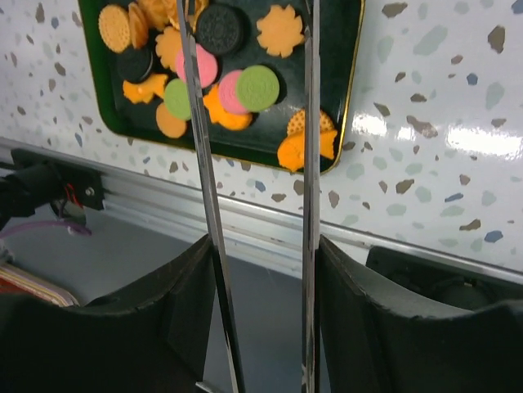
direction to move the dark round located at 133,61 to reach the dark tray located at 255,145, left or right: right
In the frame, the dark round relative to the orange cookie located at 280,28 is on the left.
Sliding the dark round over to the dark tray located at 255,145 would move it in the image in this vertical direction: down.
The answer for where the dark tray located at 255,145 is vertically in the image relative to the orange cookie is down.
